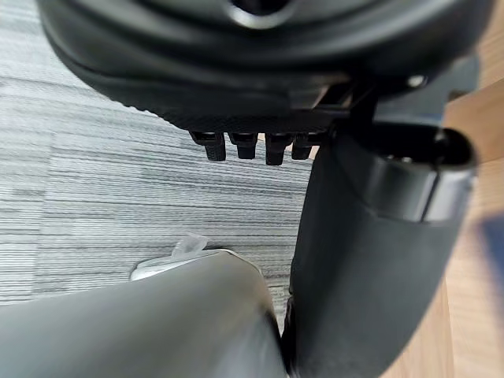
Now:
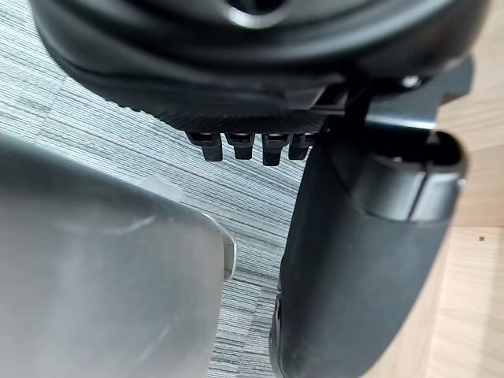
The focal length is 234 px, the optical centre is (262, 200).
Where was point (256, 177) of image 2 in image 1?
[247, 191]
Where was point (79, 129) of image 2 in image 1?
[76, 201]
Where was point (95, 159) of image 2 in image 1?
[100, 223]
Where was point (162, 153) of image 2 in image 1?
[158, 198]
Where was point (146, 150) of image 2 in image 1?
[143, 199]
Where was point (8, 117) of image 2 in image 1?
[8, 211]
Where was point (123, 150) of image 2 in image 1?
[122, 206]
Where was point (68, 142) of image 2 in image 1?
[70, 216]
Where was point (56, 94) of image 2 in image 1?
[45, 176]
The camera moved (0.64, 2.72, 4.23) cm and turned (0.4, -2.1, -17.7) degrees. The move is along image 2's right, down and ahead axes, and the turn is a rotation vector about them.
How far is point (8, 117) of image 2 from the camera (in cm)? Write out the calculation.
In image 1: (8, 211)
Lens distortion: too large to triangulate
Depth ≈ 39.8 cm
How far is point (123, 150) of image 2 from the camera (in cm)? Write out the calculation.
In image 1: (122, 206)
Lens distortion: small
Without the rotation = (122, 206) rotated by (-0.4, 2.1, 17.7) degrees = (138, 167)
Shift in y = 167 − 150 = 17 px
Pixels from centre = 167 − 200 = -33 px
Depth = (focal length × move down − pixels from centre × move ahead) / shift = (234 × 2.72 − (-33) × 4.23) / 17 = (636.48 − (-139.59)) / 17 = 776.07 / 17 = 45.7 cm
